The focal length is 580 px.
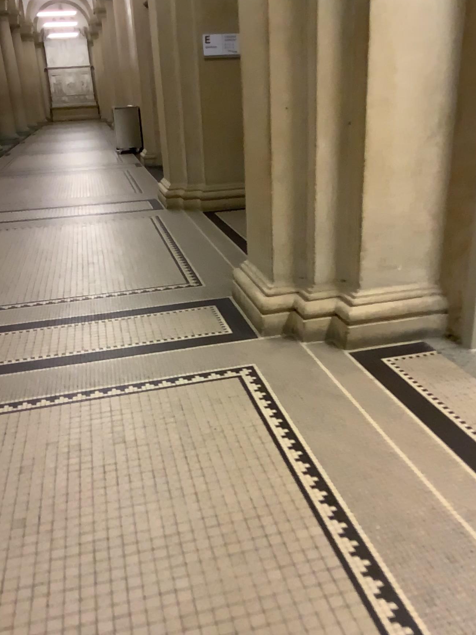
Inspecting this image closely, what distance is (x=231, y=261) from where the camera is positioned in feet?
14.9

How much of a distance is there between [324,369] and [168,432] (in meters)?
0.88

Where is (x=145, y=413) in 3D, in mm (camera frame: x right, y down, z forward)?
(-400, 416, 2518)

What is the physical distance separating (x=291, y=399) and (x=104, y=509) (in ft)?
3.21

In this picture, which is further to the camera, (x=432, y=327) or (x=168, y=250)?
(x=168, y=250)

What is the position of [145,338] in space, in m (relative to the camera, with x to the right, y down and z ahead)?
(-0.52, 0.12, 3.30)

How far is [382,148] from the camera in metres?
2.76

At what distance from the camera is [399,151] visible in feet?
9.14

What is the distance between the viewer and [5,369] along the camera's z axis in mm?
3017

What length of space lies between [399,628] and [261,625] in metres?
0.35

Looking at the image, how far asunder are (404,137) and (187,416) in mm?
1650

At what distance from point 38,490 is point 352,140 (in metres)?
2.05

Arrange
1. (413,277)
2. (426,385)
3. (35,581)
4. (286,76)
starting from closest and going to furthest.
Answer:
(35,581) → (426,385) → (286,76) → (413,277)

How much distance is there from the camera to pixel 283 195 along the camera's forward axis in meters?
3.03

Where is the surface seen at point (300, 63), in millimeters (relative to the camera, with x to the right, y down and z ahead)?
(300, -1224, 2807)

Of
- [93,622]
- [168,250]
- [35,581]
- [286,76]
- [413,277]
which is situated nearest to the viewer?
[93,622]

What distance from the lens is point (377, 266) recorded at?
2986 mm

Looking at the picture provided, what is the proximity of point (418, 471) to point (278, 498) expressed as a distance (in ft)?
1.69

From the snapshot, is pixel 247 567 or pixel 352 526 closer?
pixel 247 567

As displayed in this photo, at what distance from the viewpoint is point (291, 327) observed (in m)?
3.18

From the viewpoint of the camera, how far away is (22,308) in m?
3.87

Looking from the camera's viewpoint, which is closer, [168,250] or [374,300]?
[374,300]

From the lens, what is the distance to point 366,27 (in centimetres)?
255
